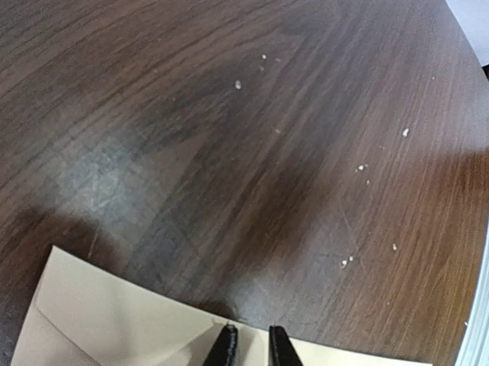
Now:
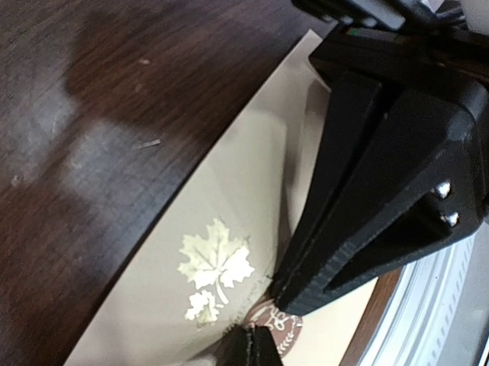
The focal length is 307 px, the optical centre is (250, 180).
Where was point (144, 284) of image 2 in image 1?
out of view
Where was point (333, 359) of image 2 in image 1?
out of view
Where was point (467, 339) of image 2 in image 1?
out of view
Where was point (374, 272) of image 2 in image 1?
out of view
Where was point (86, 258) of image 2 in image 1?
out of view
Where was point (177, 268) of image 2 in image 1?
out of view
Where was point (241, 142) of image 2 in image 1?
out of view
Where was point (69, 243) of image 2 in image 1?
out of view
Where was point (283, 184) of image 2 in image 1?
out of view
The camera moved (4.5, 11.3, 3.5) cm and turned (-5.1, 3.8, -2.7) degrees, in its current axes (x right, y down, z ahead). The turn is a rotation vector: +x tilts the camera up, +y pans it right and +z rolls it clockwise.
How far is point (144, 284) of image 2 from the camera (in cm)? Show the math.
Same point in image 1: out of view, so can't triangulate
Estimated depth ≈ 7.9 cm
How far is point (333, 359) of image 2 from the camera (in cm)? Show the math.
Same point in image 1: out of view, so can't triangulate
Estimated depth ≈ 12.4 cm
